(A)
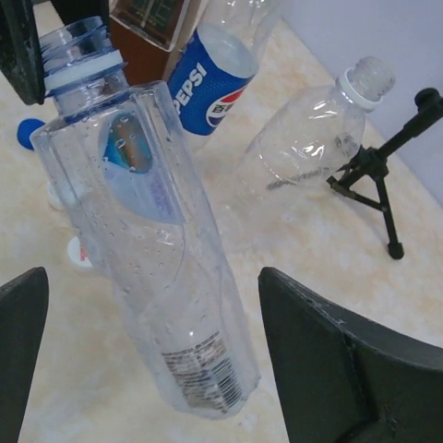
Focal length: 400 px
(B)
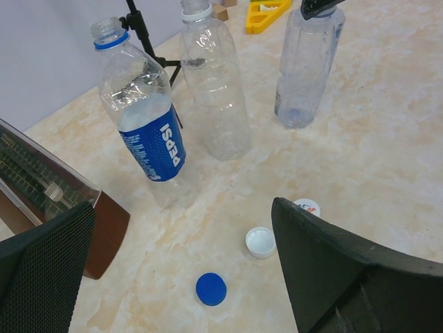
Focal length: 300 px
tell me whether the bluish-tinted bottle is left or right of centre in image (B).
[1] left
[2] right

[2]

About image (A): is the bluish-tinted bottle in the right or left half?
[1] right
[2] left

[2]

